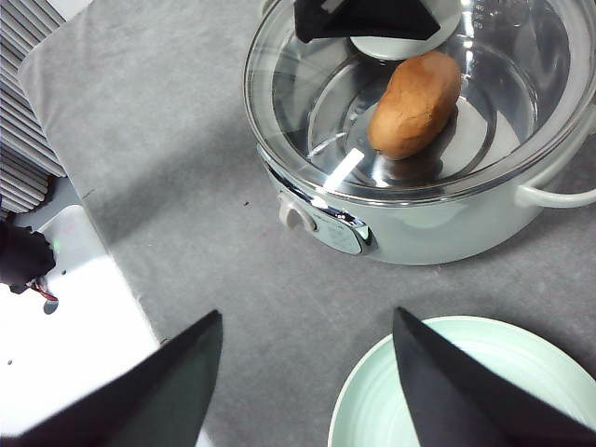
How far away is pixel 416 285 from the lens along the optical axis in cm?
36.6

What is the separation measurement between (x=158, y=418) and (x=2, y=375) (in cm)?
48.2

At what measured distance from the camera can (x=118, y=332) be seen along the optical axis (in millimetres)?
426

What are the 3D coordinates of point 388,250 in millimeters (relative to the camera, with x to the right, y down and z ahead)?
(62, 21, 315)

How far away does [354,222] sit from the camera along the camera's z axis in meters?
0.29

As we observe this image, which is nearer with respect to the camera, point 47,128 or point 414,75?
point 414,75

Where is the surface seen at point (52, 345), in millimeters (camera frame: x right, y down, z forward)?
(-264, 128, 441)

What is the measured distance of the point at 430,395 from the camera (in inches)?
3.76

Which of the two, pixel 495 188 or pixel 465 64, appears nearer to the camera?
pixel 495 188

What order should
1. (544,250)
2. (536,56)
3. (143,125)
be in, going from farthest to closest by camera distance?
(143,125), (544,250), (536,56)

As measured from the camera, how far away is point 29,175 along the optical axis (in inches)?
57.97

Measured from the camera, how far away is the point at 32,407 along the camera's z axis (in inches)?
16.53

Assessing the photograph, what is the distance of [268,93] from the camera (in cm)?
33.0

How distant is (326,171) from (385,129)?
74 millimetres

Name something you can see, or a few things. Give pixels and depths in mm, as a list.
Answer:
- orange-brown potato (414, 103): 316 mm

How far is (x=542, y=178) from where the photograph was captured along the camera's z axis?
0.827 feet

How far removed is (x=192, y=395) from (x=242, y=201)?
35.8cm

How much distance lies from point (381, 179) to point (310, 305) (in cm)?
13.1
